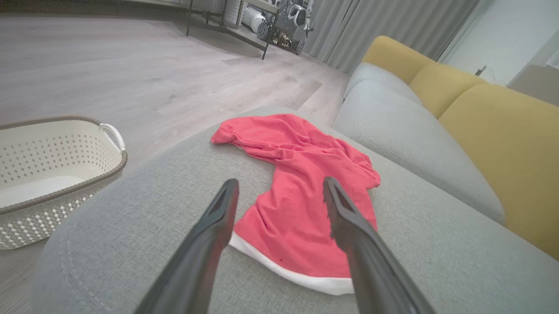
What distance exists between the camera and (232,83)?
4.623 ft

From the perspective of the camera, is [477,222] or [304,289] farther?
[477,222]

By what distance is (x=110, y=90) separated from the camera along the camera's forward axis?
89.0cm

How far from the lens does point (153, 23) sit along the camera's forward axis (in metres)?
1.751

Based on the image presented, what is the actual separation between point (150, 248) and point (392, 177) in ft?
1.271

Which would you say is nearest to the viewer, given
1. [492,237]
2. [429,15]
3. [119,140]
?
[492,237]

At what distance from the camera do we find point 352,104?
3.240ft

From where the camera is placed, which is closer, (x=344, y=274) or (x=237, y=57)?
(x=344, y=274)

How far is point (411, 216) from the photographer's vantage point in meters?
0.311

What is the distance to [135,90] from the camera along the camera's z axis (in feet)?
3.149

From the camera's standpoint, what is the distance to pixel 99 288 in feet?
0.488

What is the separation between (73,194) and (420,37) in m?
3.933

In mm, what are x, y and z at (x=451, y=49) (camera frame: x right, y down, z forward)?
(2177, -1480, 2596)

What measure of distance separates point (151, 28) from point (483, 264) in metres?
2.265

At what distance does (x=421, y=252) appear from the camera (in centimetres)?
26.1

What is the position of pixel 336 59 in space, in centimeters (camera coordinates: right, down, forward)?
(91.9, -172.8, 339.8)

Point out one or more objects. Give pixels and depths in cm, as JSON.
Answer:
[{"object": "yellow backrest", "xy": [502, 144], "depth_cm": 82.4}]

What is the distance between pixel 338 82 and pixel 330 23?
1225mm
